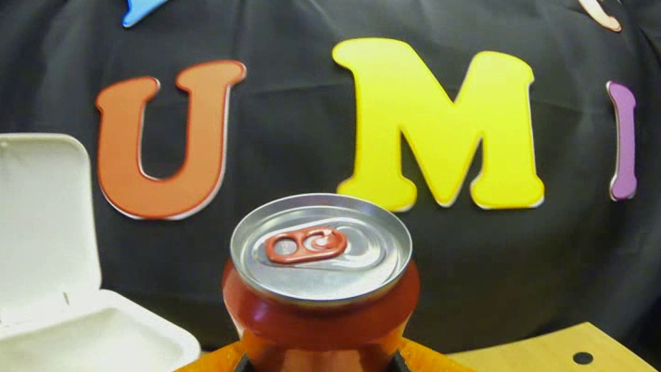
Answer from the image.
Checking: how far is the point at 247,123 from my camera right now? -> 17.4 inches
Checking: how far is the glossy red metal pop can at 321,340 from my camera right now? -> 2.9 inches
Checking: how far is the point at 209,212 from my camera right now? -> 17.1 inches
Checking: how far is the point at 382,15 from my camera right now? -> 17.3 inches
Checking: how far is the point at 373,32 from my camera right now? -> 17.2 inches
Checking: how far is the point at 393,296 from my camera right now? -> 3.3 inches
